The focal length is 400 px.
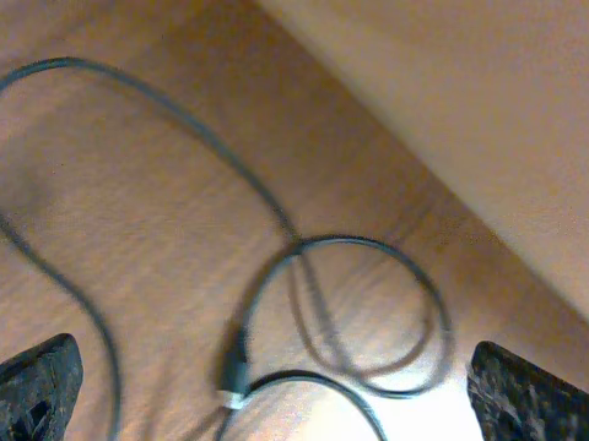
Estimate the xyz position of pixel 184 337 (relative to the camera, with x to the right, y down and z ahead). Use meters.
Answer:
(-0.078, 0.083, 0.278)

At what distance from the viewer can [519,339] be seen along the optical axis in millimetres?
338

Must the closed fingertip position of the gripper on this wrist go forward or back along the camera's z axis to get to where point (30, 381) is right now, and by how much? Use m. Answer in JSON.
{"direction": "back", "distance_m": 0.021}

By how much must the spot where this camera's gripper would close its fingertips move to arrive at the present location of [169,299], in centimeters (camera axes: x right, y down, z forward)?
(-8.5, 2.2, 18.7)

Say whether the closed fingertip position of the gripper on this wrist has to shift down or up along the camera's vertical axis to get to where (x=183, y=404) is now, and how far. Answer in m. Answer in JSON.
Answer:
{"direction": "down", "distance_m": 0.091}

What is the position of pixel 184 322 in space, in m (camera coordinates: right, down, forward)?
(-0.078, 0.073, 0.280)

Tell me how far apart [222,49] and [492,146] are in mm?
235

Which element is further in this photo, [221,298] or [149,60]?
[149,60]

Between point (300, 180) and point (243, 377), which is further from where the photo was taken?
point (300, 180)

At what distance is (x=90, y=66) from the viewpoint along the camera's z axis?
0.309m

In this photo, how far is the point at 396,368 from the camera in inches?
12.11

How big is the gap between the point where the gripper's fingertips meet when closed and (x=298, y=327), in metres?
0.208

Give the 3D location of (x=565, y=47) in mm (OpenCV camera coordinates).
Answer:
(158, -102, 237)

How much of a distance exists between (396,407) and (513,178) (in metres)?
0.200

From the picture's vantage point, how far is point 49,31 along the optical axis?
0.308m

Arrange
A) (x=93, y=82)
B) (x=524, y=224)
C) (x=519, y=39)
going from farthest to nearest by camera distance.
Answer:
(x=524, y=224) → (x=93, y=82) → (x=519, y=39)

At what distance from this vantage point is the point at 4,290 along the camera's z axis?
0.258 metres

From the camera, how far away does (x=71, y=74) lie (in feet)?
0.998

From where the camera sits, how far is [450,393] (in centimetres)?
31.3

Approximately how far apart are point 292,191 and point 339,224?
4.6cm

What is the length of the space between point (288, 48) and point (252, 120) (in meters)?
0.081

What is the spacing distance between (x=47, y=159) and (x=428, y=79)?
29.6cm

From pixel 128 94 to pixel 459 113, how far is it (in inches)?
10.31

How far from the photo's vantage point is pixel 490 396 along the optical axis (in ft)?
0.292

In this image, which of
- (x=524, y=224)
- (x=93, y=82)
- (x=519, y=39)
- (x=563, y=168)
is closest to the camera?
(x=519, y=39)

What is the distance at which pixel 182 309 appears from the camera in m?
0.282

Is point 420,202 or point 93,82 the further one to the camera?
point 420,202
